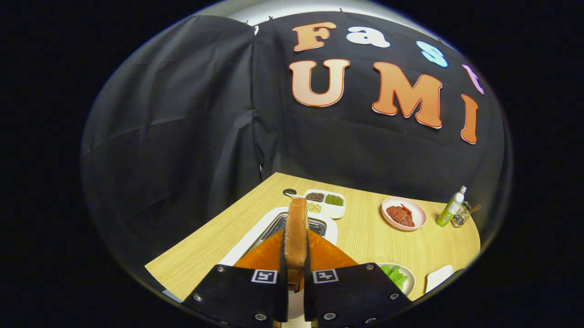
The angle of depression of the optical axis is 21°.
